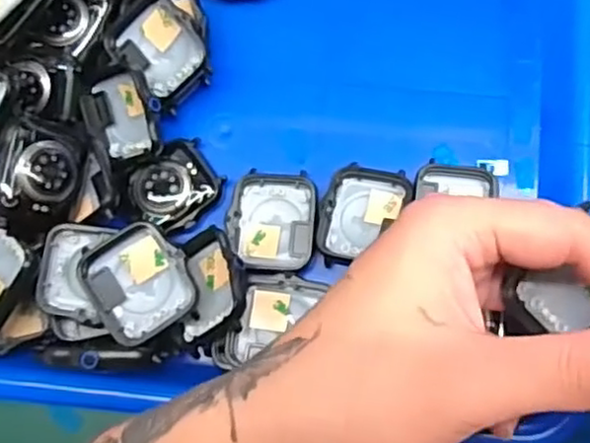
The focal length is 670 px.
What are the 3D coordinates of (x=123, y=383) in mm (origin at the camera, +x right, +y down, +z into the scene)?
(-64, 61, 272)

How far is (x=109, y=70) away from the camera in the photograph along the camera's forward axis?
1.051ft

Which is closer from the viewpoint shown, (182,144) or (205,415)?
(205,415)

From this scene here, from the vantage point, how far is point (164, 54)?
1.036 ft

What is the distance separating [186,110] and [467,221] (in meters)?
0.168

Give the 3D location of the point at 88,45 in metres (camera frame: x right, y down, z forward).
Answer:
(-0.094, -0.081, 0.317)

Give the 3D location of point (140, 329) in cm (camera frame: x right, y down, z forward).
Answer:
(-6.1, 4.2, 28.2)

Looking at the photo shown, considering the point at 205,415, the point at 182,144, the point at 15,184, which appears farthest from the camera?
the point at 182,144

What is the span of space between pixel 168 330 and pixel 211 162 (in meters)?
0.079

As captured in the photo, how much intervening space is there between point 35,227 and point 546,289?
201mm

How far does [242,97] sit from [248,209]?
0.185ft

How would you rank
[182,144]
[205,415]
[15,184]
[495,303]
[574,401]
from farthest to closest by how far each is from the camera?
[182,144]
[15,184]
[495,303]
[205,415]
[574,401]

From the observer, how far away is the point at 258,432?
192 mm

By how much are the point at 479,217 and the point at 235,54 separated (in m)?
0.175

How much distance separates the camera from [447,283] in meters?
0.193

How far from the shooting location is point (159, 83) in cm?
31.4

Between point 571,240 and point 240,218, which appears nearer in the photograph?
point 571,240

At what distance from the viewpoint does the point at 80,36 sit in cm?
31.6

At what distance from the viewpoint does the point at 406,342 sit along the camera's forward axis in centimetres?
18.2

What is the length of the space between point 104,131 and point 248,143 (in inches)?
2.60

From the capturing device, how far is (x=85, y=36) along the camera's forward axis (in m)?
0.316

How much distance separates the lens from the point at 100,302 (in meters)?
0.284

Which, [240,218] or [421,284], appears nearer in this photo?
[421,284]
